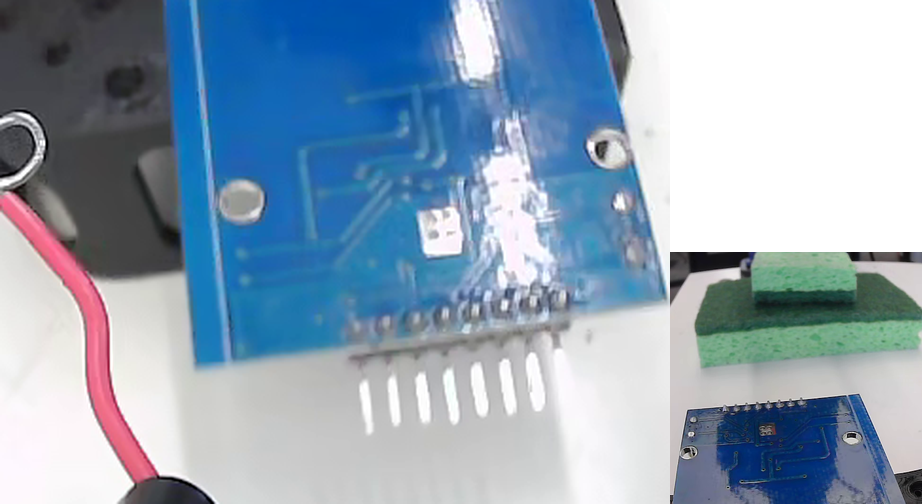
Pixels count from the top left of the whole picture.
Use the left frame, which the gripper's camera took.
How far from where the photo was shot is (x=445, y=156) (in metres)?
0.25

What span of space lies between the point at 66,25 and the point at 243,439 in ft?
0.34

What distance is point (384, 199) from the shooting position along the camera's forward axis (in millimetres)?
247

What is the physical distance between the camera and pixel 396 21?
262 mm

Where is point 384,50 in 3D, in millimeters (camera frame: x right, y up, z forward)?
(10, 40, 260)

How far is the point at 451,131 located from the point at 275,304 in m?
0.05

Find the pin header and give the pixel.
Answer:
(453, 334)

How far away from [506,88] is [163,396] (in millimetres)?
112

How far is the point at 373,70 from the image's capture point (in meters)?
0.26

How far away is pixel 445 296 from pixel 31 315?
0.12 meters

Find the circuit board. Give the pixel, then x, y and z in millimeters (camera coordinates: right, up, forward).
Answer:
[394, 68], at (12, 36, 258)

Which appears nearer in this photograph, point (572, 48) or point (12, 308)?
point (572, 48)

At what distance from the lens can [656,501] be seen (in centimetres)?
28.9

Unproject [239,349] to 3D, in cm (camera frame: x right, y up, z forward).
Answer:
(-1.7, -1.8, 23.8)

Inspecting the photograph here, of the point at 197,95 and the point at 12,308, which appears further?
the point at 12,308

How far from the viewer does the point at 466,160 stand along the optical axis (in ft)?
0.81

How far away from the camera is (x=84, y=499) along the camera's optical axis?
0.30m

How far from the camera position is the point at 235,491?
0.30 meters

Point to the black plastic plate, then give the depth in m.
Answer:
(40,12), 0.279 m
